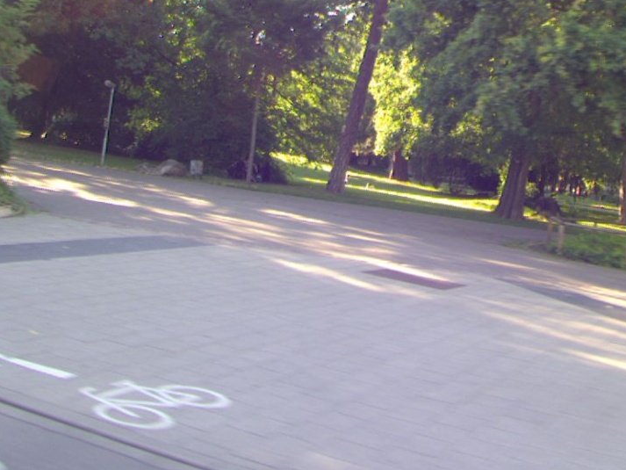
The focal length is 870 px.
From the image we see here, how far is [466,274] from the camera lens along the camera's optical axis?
1333 centimetres

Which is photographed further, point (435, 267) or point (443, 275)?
point (435, 267)

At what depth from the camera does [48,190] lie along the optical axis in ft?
65.9

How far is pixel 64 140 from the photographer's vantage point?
53.0 m

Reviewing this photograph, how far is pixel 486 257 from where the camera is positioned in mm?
16465

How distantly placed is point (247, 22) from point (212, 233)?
1561 cm

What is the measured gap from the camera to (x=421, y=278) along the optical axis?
1230cm

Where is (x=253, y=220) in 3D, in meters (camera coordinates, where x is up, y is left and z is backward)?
(0.30, 1.22, -18.18)

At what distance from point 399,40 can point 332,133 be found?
30532 millimetres

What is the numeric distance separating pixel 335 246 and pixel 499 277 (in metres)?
3.01

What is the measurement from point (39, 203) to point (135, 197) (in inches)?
191

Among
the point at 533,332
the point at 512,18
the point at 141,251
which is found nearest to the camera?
the point at 533,332

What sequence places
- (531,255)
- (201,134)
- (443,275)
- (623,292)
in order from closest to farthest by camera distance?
(443,275), (623,292), (531,255), (201,134)

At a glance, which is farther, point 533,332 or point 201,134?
point 201,134

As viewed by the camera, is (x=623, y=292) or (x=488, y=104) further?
(x=488, y=104)

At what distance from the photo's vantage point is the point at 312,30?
97.9 feet

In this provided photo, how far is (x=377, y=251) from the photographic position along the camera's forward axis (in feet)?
49.0

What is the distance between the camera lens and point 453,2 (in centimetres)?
1871

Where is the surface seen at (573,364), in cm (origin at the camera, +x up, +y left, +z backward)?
(-111, -234, -773)

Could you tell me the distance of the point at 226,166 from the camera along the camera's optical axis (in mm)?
46375

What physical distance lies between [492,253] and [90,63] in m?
31.5

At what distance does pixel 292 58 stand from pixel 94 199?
13710 millimetres

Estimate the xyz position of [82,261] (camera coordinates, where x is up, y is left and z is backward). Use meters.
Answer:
(-0.28, 2.69, -10.33)
